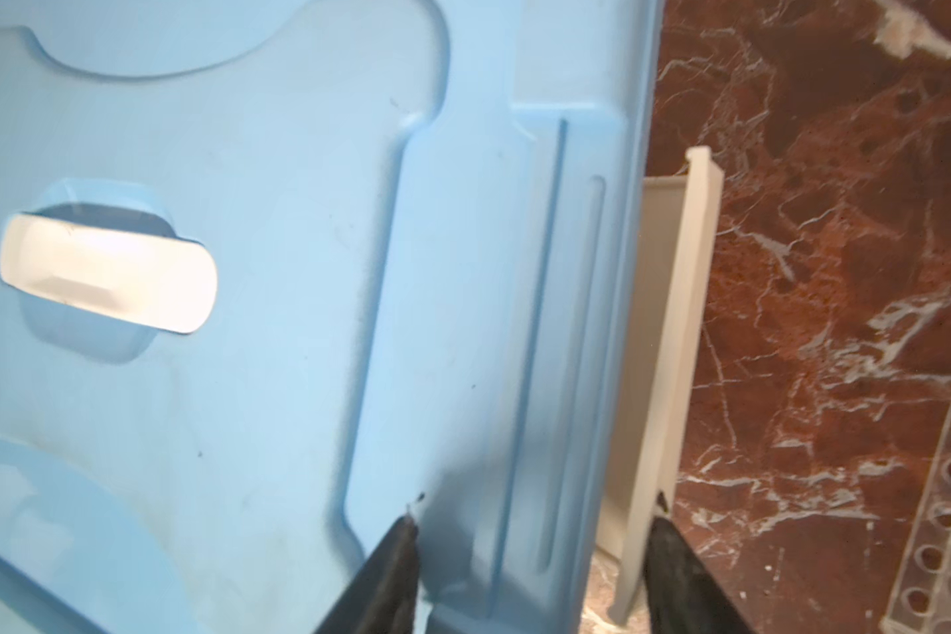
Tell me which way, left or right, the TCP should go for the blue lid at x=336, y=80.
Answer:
The blue lid at x=336, y=80? left.
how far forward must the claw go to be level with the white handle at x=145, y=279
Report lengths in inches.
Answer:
Roughly 2.3in.
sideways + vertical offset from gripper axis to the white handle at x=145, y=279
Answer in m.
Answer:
It's 0.111m to the left and 0.028m up in the gripper's frame.
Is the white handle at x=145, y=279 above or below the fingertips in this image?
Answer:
The white handle at x=145, y=279 appears above the fingertips in the image.
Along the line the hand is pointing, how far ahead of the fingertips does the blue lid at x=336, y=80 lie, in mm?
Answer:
That'd be 65mm.
